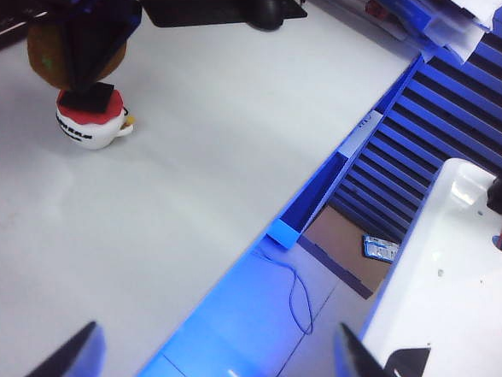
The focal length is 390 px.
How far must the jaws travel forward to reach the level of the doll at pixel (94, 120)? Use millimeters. 232mm
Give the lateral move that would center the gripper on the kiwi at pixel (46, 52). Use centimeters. 13.0cm left
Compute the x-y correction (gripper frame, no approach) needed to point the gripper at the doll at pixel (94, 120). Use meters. 0.123m left and 0.037m down
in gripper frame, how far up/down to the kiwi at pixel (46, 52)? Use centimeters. 2.4cm up
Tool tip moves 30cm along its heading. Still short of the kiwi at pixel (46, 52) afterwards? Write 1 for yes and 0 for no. 0
